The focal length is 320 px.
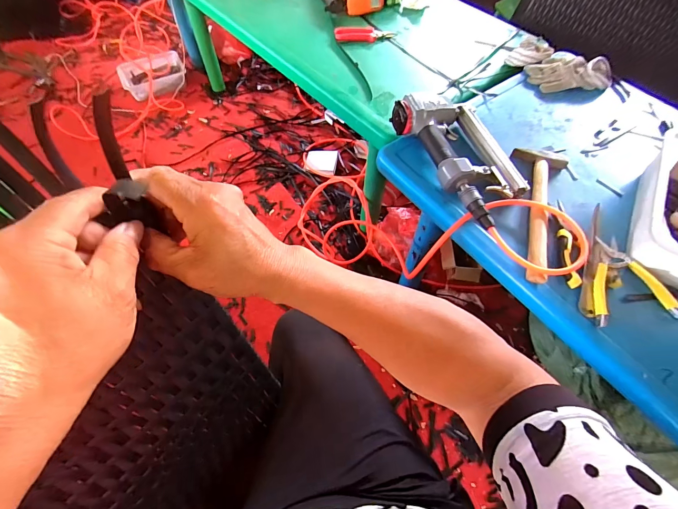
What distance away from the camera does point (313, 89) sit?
0.774 m

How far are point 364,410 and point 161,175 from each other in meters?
0.377

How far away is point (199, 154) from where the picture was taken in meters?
1.328

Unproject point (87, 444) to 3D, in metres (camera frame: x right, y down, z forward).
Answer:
(-0.207, 0.156, 0.264)

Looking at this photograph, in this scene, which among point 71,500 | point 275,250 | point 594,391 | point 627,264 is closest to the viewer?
point 275,250

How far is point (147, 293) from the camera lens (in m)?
0.246

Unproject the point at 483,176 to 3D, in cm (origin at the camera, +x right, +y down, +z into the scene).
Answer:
(24.5, -13.2, 54.5)

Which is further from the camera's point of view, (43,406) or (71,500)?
(71,500)

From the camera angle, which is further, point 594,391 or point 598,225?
point 594,391

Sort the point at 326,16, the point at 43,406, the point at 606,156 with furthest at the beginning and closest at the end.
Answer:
the point at 326,16, the point at 606,156, the point at 43,406

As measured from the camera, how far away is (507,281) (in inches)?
19.61

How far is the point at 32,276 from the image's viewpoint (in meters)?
0.135

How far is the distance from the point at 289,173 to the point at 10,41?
1.762 m

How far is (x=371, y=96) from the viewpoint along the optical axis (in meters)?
0.710

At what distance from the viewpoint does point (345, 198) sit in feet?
3.886

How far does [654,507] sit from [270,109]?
1.659 m

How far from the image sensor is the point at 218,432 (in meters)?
0.393

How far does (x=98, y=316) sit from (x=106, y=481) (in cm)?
24.9

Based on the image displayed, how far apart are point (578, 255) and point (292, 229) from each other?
83.3cm

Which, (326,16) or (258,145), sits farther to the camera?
(258,145)

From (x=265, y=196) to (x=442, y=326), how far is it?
1059mm

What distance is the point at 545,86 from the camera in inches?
28.02

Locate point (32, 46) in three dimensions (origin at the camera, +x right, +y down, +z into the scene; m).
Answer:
(-1.650, -1.120, 1.734)
